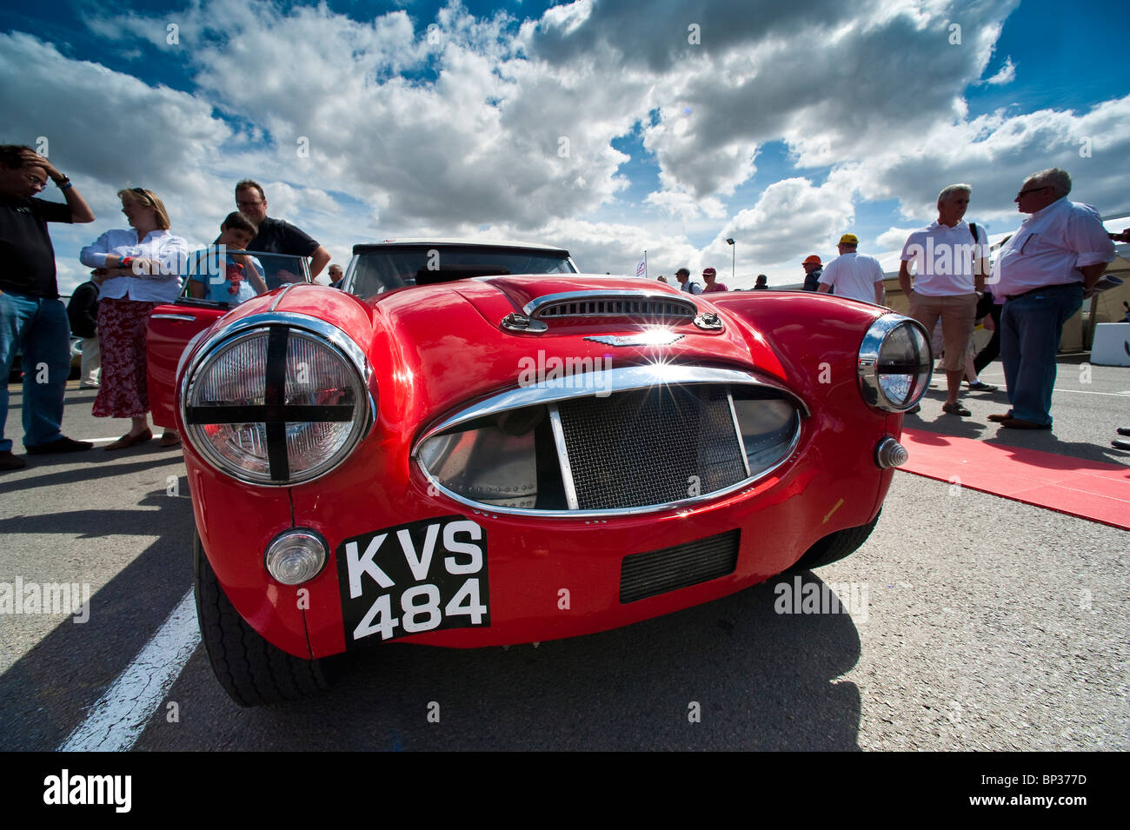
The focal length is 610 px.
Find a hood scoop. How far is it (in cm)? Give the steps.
Pixel: (614, 306)
Edge pixels: (524, 306), (696, 308)
Span in pixels = sqrt((696 - 524)**2 + (308 - 306)**2) = 172 px
Physical span ~ 43.0 cm
Distance from the camera = focal length * physical span / span in pixels = 610 * 43.0 / 172 = 152.5 cm
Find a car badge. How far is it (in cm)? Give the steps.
Pixel: (639, 338)
Edge pixels: (586, 339), (682, 335)
Span in pixels = sqrt((682 - 586)**2 + (339 - 335)**2) = 96 px
Physical span ~ 22.8 cm
Distance from the camera = focal length * physical span / span in pixels = 610 * 22.8 / 96 = 144.9 cm
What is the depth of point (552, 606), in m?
1.185
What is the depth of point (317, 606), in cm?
110.2
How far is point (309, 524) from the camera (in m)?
1.079
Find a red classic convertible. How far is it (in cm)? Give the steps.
Pixel: (511, 449)
Edge pixels: (189, 483), (918, 399)
Span in pixels = sqrt((918 - 189)**2 + (483 - 399)**2) = 734 px
Physical span ~ 150.9 cm
Distance from the camera = focal length * physical span / span in pixels = 610 * 150.9 / 734 = 125.4 cm
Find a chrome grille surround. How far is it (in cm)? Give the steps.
Pixel: (645, 456)
Edge pixels: (415, 456), (798, 426)
Span in pixels = sqrt((798 - 415)**2 + (456 - 426)**2) = 384 px
Physical span ~ 82.9 cm
Distance from the camera = focal length * physical span / span in pixels = 610 * 82.9 / 384 = 131.7 cm
